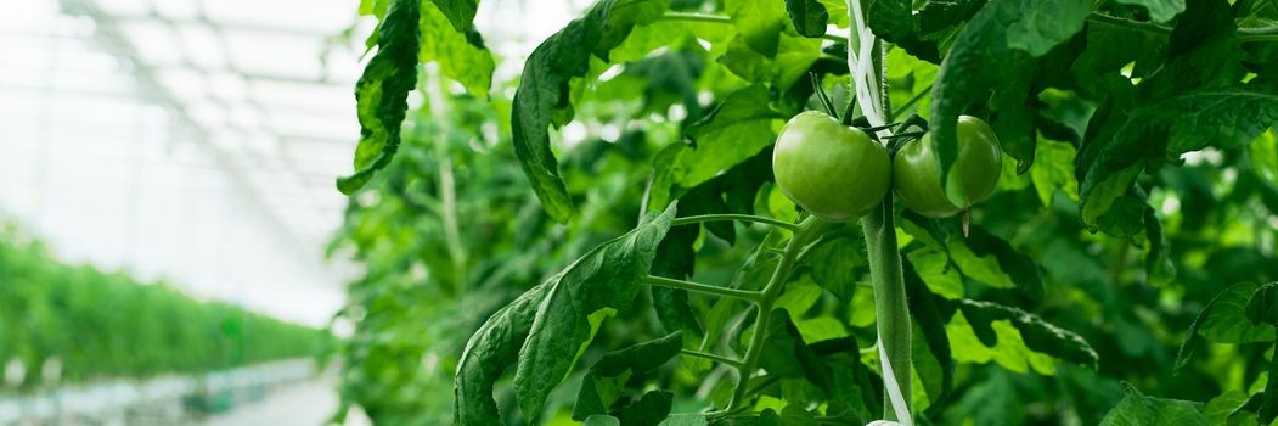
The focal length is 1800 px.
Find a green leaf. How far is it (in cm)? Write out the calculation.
Position in the image: (579, 304)
Edge pixels: (518, 397), (671, 205)
Size in the image = √((671 - 518)² + (397 - 205)²) = 246 px
True size ≈ 14.8 cm
Distance from the camera = focal length × true size / size in the image = 1800 × 14.8 / 246 = 108.3 cm
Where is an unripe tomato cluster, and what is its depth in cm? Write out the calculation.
Position in the image: (872, 173)
Edge pixels: (772, 166), (997, 173)
Size in the image = √((997 - 772)² + (173 - 166)²) = 225 px
True size ≈ 12.3 cm
Distance from the camera = focal length × true size / size in the image = 1800 × 12.3 / 225 = 98.4 cm
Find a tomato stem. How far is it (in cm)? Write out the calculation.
Position in the image: (890, 296)
Edge pixels: (884, 196), (898, 419)
Size in the image = √((898 - 884)² + (419 - 196)²) = 223 px
True size ≈ 13.0 cm
Distance from the camera = focal length × true size / size in the image = 1800 × 13.0 / 223 = 104.9 cm
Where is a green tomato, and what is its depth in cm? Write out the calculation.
Position in the image: (831, 167)
Edge pixels: (777, 136), (883, 196)
Size in the image = √((883 - 777)² + (196 - 136)²) = 122 px
True size ≈ 6.6 cm
Distance from the camera = focal length × true size / size in the image = 1800 × 6.6 / 122 = 97.4 cm
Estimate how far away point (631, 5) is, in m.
1.231
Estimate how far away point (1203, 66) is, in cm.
103.8
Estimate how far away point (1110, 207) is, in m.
1.095
